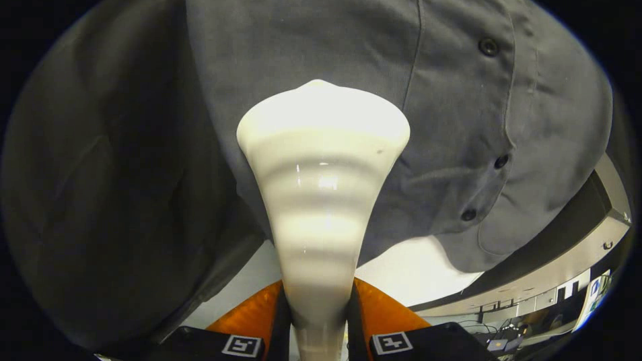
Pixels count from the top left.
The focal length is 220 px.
**Question:** what depth is the grey shirt at (312, 30) at
Answer in centimetres. Roughly is fine. Write numbers in words.
**Answer:** eleven centimetres

**Question:** Kindly provide the distance between the grey shirt at (312, 30) and the white garment steamer at (322, 211). Answer in centimetres. Roughly is fine. Write numbers in words.
**Answer:** thirteen centimetres

**Question:** Of the point at (242, 330) and the point at (297, 164), which lies nearer to the camera?
**Answer:** the point at (242, 330)

